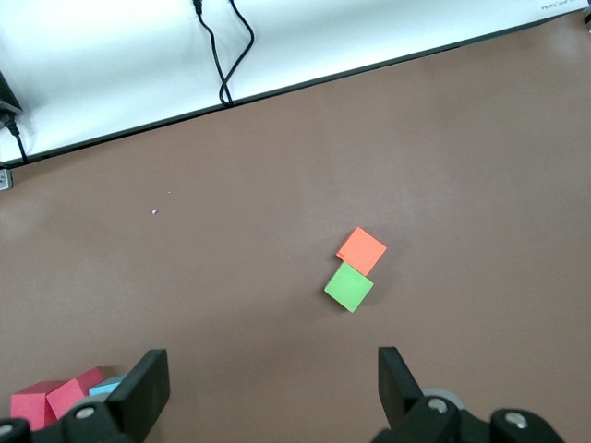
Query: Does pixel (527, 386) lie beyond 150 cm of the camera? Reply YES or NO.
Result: NO
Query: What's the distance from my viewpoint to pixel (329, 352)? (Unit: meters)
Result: about 0.632 m
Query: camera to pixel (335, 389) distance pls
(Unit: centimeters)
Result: about 62.6 cm
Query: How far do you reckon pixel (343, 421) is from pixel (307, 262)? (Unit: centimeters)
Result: about 28.3 cm
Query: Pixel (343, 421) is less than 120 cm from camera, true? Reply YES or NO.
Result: YES
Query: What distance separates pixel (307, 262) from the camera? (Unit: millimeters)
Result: about 650 mm
